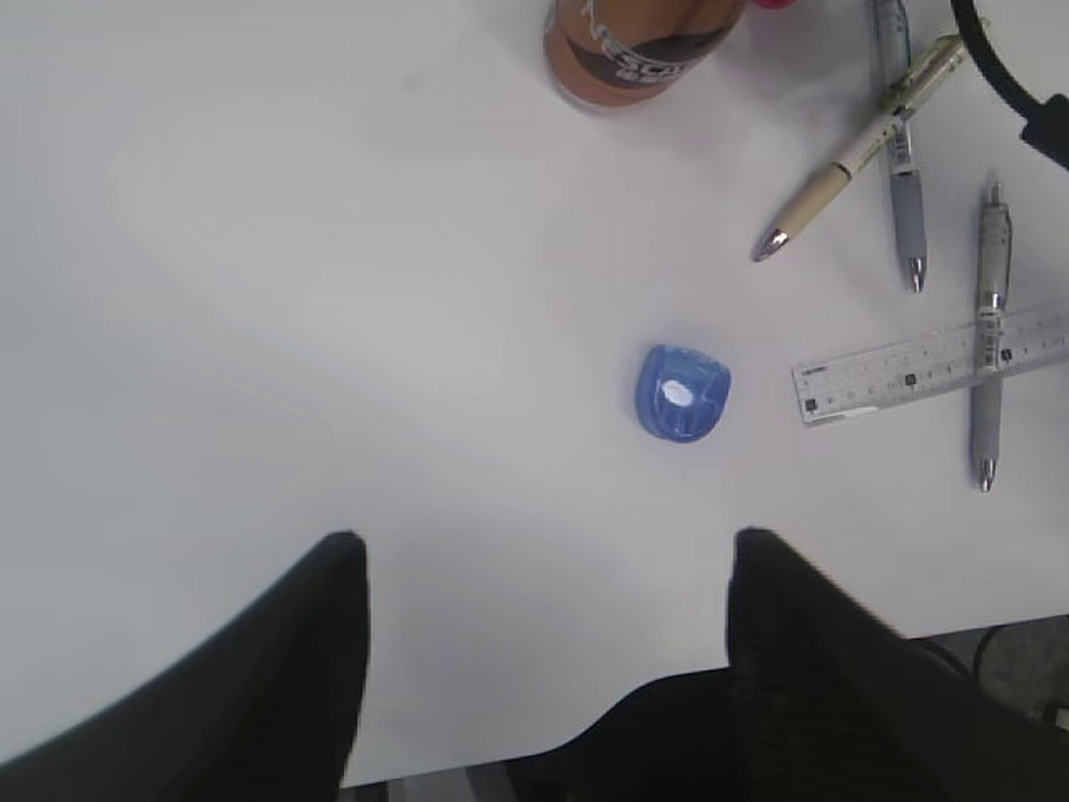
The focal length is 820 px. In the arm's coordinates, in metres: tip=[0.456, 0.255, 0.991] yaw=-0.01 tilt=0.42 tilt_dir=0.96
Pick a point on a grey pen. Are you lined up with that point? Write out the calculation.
Grey pen: pixel (996, 226)
Going straight down, the gripper lands at: (408, 432)
Error right in the image: about 0.279 m
Error up in the image: about 0.098 m
Image right, in the arm's axes = (cos(yaw), sin(yaw)) = (cos(-0.01), sin(-0.01)) = (1.000, -0.010)
Image up, in the arm's axes = (-sin(yaw), cos(yaw)) = (0.010, 1.000)
Move = error right * image right + error up * image up = 0.279 * (1.000, -0.010) + 0.098 * (0.010, 1.000) = (0.280, 0.095) m
New position = tip + move = (0.456, 0.255) + (0.280, 0.095) = (0.736, 0.350) m
Distance to move = sqrt(0.280^2 + 0.095^2) = 0.296 m
Lined up (within 0.02 m)? 0.296 >= 0.02, so no
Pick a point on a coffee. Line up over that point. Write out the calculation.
Coffee: pixel (613, 50)
Going straight down, the gripper lands at: (408, 432)
Error right in the image: about 0.067 m
Error up in the image: about 0.143 m
Image right, in the arm's axes = (cos(yaw), sin(yaw)) = (cos(-0.01), sin(-0.01)) = (1.000, -0.010)
Image up, in the arm's axes = (-sin(yaw), cos(yaw)) = (0.010, 1.000)
Move = error right * image right + error up * image up = 0.067 * (1.000, -0.010) + 0.143 * (0.010, 1.000) = (0.068, 0.142) m
New position = tip + move = (0.456, 0.255) + (0.068, 0.142) = (0.524, 0.397) m
Distance to move = sqrt(0.068^2 + 0.142^2) = 0.157 m
Lined up before moving (within 0.02 m)? 0.157 >= 0.02, so no
